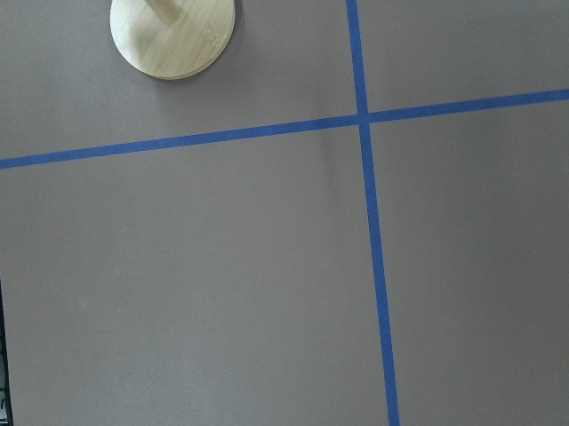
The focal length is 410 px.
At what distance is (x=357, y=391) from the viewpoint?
0.40 m

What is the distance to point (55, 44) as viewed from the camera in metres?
0.44

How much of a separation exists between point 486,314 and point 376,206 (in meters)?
0.14

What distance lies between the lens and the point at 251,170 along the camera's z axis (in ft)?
1.34

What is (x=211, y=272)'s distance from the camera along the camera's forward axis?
1.358 feet

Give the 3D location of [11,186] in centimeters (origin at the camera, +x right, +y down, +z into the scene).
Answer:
(-29.3, -3.1, 44.1)

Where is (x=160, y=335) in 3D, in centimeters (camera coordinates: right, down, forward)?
(-12.6, 12.2, 42.0)

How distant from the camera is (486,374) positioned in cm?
38.1

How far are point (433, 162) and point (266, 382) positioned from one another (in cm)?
26.6

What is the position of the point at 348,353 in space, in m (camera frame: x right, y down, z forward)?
(0.061, 0.133, 0.397)

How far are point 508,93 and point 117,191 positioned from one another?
0.39m

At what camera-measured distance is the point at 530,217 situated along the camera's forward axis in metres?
0.38

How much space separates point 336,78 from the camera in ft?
1.31

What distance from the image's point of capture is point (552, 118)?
1.232 ft

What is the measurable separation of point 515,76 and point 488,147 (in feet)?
0.23

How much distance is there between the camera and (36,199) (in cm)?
43.8

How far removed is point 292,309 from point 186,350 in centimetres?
11.7

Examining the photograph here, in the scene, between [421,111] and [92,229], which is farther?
[92,229]

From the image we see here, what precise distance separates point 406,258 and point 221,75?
0.26m

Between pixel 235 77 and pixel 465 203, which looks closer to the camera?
pixel 465 203
